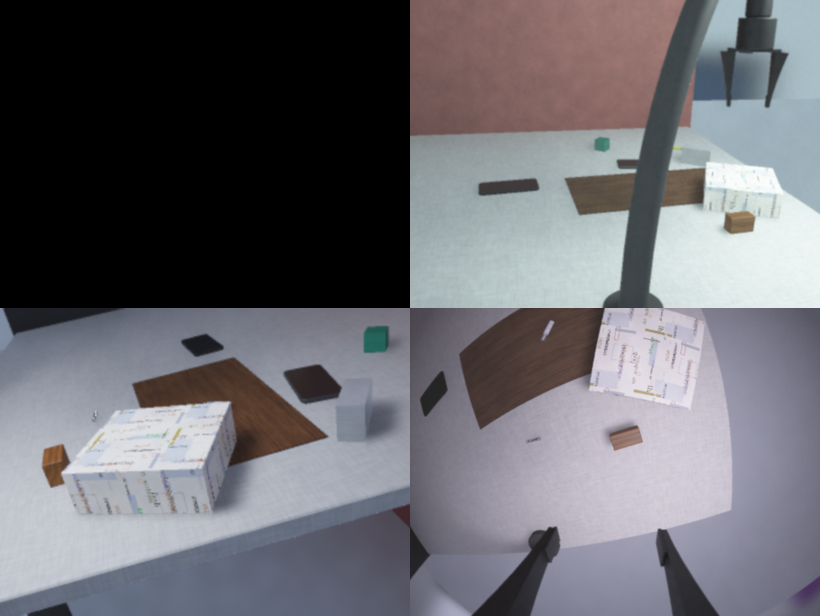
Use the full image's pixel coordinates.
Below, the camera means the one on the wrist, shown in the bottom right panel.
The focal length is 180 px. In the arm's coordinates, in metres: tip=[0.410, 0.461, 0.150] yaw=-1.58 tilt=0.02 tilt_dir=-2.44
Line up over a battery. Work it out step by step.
Battery: pixel (547, 330)
Where the gripper would land: (615, 447)
Gap right in the image ≈ -0.132 m
Gap up in the image ≈ 0.240 m
Image right, in the arm's axes = (cos(yaw), sin(yaw)) = (cos(-1.58), sin(-1.58)) = (-0.009, -1.000)
Image up, in the arm's axes = (-sin(yaw), cos(yaw)) = (1.000, -0.009)
Move = gap right * image right + gap up * image up = -0.132 * (-0.009, -1.000) + 0.240 * (1.000, -0.009) = (0.241, 0.130) m
Goal = tip + move = (0.410, 0.461) + (0.241, 0.130) = (0.651, 0.591) m
Length of the move = sqrt(0.241^2 + 0.130^2) = 0.274 m
Lined up before moving (within 0.02 m)? 0.274 >= 0.02, so no
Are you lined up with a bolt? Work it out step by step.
Bolt: pixel (534, 439)
Where the gripper would land: (615, 447)
Gap right in the image ≈ -0.171 m
Gap up in the image ≈ 0.015 m
Image right, in the arm's axes = (cos(yaw), sin(yaw)) = (cos(-1.58), sin(-1.58)) = (-0.009, -1.000)
Image up, in the arm's axes = (-sin(yaw), cos(yaw)) = (1.000, -0.009)
Move = gap right * image right + gap up * image up = -0.171 * (-0.009, -1.000) + 0.015 * (1.000, -0.009) = (0.017, 0.171) m
Goal = tip + move = (0.410, 0.461) + (0.017, 0.171) = (0.427, 0.632) m
Length of the move = sqrt(0.017^2 + 0.171^2) = 0.172 m
Lined up (within 0.02 m)? 0.172 >= 0.02, so no
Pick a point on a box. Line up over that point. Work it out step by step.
Box: pixel (647, 354)
Where the gripper would land: (615, 447)
Gap right in the image ≈ 0.050 m
Gap up in the image ≈ 0.161 m
Image right, in the arm's axes = (cos(yaw), sin(yaw)) = (cos(-1.58), sin(-1.58)) = (-0.009, -1.000)
Image up, in the arm's axes = (-sin(yaw), cos(yaw)) = (1.000, -0.009)
Move = gap right * image right + gap up * image up = 0.050 * (-0.009, -1.000) + 0.161 * (1.000, -0.009) = (0.161, -0.051) m
Goal = tip + move = (0.410, 0.461) + (0.161, -0.051) = (0.571, 0.410) m
Length of the move = sqrt(0.161^2 + (-0.051)^2) = 0.169 m
Lined up before moving (within 0.02 m)? 0.169 >= 0.02, so no
